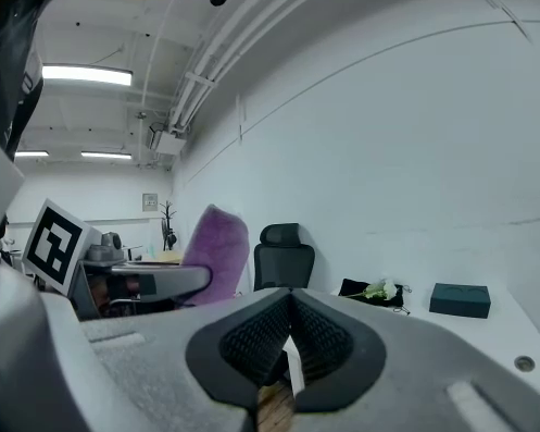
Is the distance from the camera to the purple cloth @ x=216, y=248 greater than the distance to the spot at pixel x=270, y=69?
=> No
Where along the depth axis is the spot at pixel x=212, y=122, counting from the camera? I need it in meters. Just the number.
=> 2.403
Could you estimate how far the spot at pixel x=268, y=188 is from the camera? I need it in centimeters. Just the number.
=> 141.8
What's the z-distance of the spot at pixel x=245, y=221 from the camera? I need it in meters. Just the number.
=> 1.730
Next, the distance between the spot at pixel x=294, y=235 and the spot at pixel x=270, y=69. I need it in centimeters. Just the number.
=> 168.4
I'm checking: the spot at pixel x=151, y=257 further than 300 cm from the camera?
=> No
